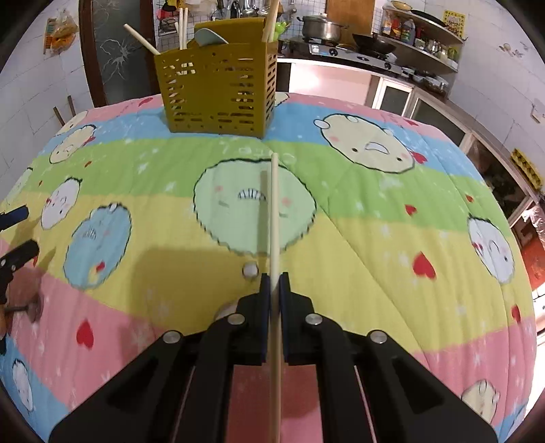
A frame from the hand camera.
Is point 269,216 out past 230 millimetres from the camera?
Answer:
no
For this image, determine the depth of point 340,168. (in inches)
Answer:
8.6 inches
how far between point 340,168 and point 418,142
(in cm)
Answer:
19.8 centimetres
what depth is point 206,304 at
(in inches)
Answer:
5.1 inches
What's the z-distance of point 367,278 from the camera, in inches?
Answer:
5.6 inches
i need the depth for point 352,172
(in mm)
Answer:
214 millimetres
